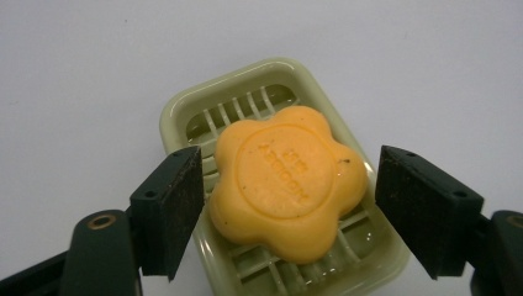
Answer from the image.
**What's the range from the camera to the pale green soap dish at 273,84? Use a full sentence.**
From the viewpoint of this photo, the pale green soap dish at 273,84 is 15.7cm away.

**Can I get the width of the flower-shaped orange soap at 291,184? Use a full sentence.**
In reality, the flower-shaped orange soap at 291,184 is 6.0cm wide.

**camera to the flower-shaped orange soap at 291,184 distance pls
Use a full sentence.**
The camera is separated from the flower-shaped orange soap at 291,184 by 10.0cm.

